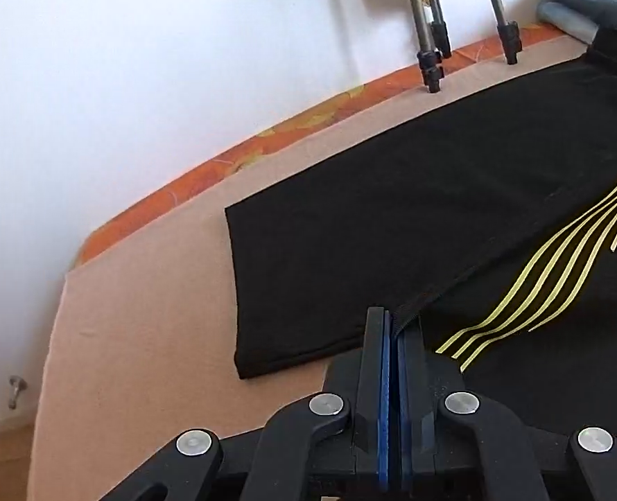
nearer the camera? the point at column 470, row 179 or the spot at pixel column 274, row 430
That's the spot at pixel column 274, row 430.

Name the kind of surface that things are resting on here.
A flat, pinkish-tan surface

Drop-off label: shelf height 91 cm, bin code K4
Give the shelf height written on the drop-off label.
91 cm

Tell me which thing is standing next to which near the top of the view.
Metal legs with black feet are standing next to the black garment.

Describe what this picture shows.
A black gripper is at a black garment with yellow stripes, which is spread out on a tan surface with an orange patterned edge.

